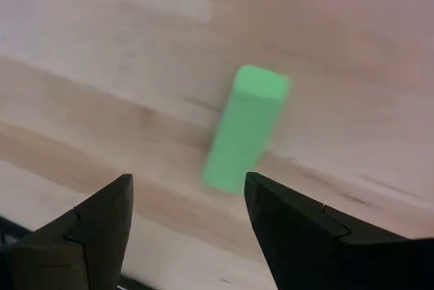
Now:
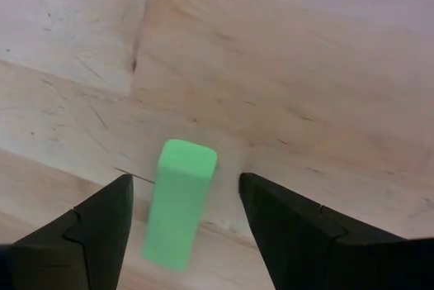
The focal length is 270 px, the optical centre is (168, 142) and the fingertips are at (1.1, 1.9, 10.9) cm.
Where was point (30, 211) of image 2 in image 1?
[91, 142]
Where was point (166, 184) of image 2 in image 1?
[233, 114]
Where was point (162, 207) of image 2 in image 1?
[226, 137]
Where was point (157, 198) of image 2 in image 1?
[222, 128]
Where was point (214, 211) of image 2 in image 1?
[279, 138]
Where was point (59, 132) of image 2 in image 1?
[131, 60]
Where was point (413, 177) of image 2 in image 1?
out of view
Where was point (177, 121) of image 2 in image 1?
[253, 47]
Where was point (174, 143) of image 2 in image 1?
[246, 70]
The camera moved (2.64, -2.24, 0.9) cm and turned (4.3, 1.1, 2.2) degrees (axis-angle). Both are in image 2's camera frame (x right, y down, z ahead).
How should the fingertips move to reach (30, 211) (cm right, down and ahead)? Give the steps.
Match in image 1: (91, 142)
Lens distortion: small
With the camera's turn undone = (91, 142) rotated by (-4.3, -1.1, -2.2) degrees = (86, 165)
Parallax in x = 86 - 30 = 56 px
Pixels from centre = 86 - 168 = -82 px
Depth = (focal length * move right - pixels from centre * move ahead) / parallax = (270 * 2.64 - (-82) * 0.9) / 56 = (712.8 - (-73.8)) / 56 = 786.6 / 56 = 14.0 cm
Right of the camera = (x - centre x) * depth / focal length = (30 - 168) * 14.0 / 270 = -7.2 cm
Down from the camera = (y - centre y) * depth / focal length = (211 - 142) * 14.0 / 270 = 3.6 cm
Offset = (right, down, depth) - fingertips = (-7.2, 3.6, 14.0) - (1.1, 1.9, 10.9) = (-8.3, 1.7, 3.1) cm
Between the fingers? no
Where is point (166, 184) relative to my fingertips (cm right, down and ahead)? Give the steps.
Match in image 1: (233, 114)
Lens distortion: small
With the camera's turn undone = (233, 114) rotated by (-4.3, -1.1, -2.2) degrees = (226, 132)
Parallax in x = 226 - 166 = 60 px
Pixels from centre = 226 - 168 = 58 px
Depth = (focal length * move right - pixels from centre * move ahead) / parallax = (270 * 2.64 - 58 * 0.9) / 60 = (712.8 - 52.2) / 60 = 660.6 / 60 = 11.0 cm
Right of the camera = (x - centre x) * depth / focal length = (166 - 168) * 11.0 / 270 = -0.1 cm
Down from the camera = (y - centre y) * depth / focal length = (184 - 142) * 11.0 / 270 = 1.7 cm
Offset = (right, down, depth) - fingertips = (-0.1, 1.7, 11.0) - (1.1, 1.9, 10.9) = (-1.2, -0.2, 0.1) cm
Between the fingers? yes
